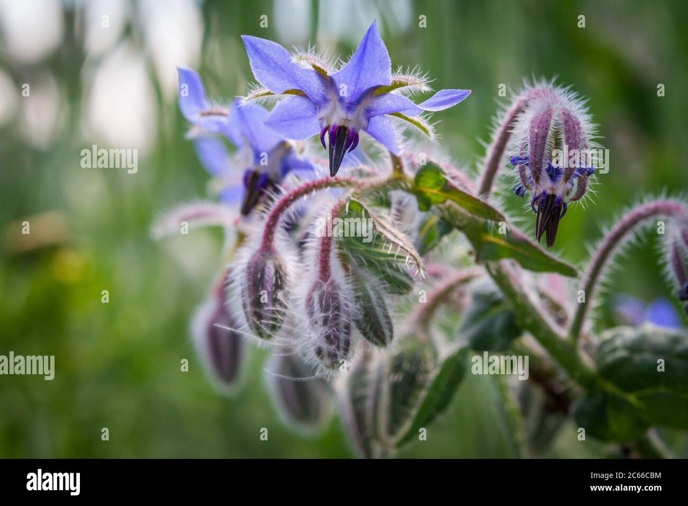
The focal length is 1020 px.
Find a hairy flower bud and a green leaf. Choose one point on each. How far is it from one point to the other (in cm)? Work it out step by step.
Hairy flower bud: at (552, 153), depth ≈ 11.2 cm
Green leaf: at (506, 244), depth ≈ 12.2 cm
Difference across the image ≈ 1.0 cm
Depth difference = 12.2 - 11.2 = 1.0 cm
Distance = sqrt(difference across the image^2 + depth difference^2) = sqrt(1.0^2 + 1.0^2) = 1.4 cm
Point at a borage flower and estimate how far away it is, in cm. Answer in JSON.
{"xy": [341, 96], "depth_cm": 11.5}
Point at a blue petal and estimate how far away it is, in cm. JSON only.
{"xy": [365, 66], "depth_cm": 11.2}
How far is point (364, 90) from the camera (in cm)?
11.4
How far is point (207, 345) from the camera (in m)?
0.152
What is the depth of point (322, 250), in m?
0.122
